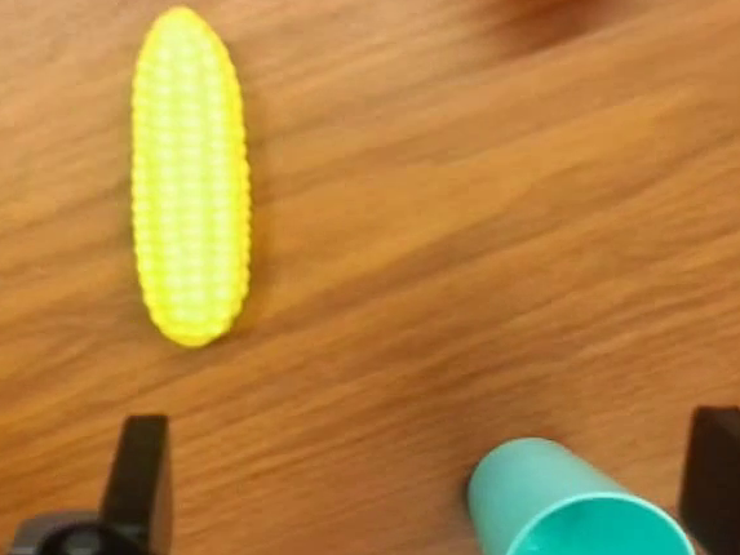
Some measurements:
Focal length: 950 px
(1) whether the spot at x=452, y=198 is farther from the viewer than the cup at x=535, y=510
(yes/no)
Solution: Yes
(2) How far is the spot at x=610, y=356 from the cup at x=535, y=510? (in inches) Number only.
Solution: 3.0
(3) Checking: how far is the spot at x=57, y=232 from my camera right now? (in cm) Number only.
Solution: 28.9
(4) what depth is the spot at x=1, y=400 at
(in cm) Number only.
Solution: 29.3
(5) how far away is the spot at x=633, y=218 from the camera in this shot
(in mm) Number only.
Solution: 304
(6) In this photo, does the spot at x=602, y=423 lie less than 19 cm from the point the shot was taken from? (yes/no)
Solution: No
